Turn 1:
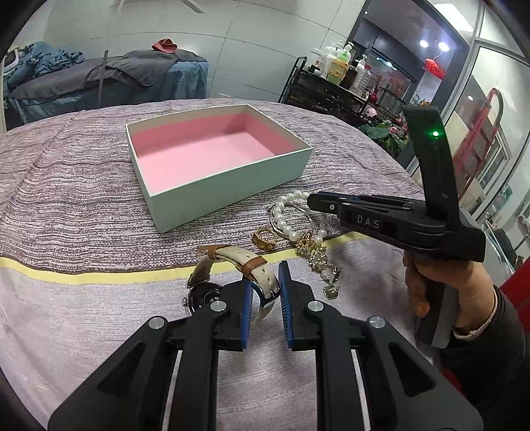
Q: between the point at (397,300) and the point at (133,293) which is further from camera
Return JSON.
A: {"estimate": "point at (397,300)"}
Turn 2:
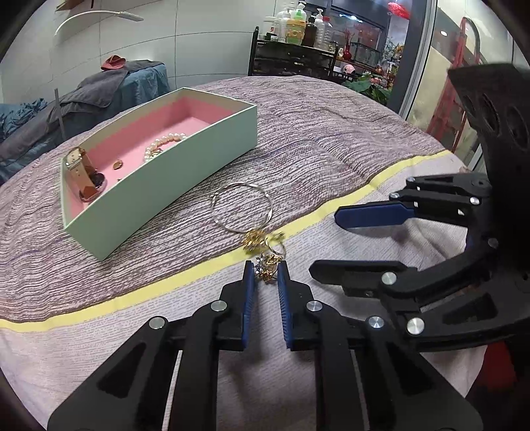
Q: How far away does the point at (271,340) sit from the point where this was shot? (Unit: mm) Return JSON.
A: {"estimate_mm": 99}
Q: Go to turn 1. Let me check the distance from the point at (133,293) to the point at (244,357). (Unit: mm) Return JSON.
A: {"estimate_mm": 97}
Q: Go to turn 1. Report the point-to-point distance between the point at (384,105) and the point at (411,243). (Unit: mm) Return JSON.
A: {"estimate_mm": 5100}
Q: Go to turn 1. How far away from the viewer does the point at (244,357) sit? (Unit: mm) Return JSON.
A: {"estimate_mm": 115}
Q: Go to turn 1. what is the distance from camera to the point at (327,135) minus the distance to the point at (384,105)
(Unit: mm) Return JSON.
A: {"estimate_mm": -3218}
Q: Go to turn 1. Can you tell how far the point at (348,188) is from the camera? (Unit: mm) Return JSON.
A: {"estimate_mm": 289}
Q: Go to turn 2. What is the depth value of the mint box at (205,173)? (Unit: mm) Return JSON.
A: {"estimate_mm": 178}
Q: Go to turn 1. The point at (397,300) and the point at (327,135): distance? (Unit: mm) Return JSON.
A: {"estimate_mm": 365}
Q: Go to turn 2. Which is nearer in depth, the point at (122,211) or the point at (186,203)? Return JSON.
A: {"estimate": "point at (122,211)"}
